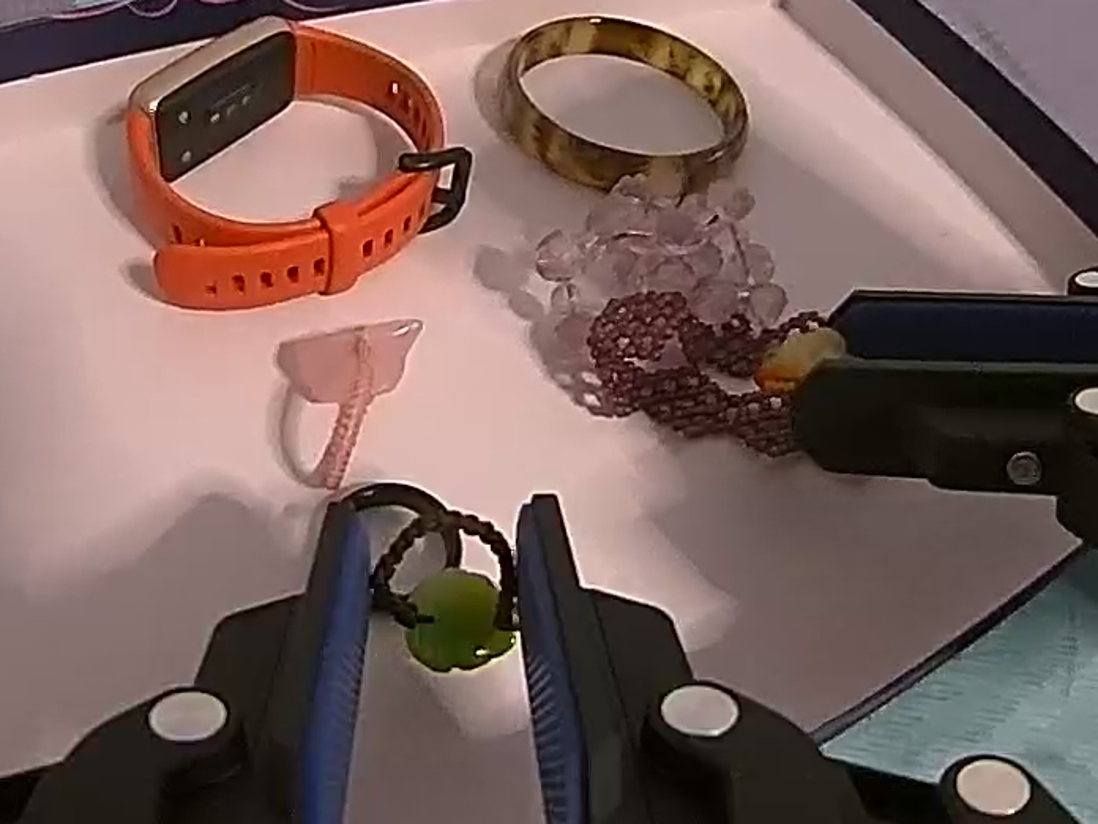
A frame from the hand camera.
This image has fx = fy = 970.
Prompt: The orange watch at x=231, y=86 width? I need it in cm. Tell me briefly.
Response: For the orange watch at x=231, y=86, the width is 6.4 cm.

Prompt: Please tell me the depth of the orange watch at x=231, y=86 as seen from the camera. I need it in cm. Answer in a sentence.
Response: In this image, the depth of the orange watch at x=231, y=86 is roughly 20.2 cm.

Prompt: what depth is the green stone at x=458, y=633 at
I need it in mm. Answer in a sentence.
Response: The distance from the camera to the green stone at x=458, y=633 is 131 mm.

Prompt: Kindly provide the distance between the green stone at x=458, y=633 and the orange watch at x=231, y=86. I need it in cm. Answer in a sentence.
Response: The segment joining the green stone at x=458, y=633 and the orange watch at x=231, y=86 has a length of 12.5 cm.

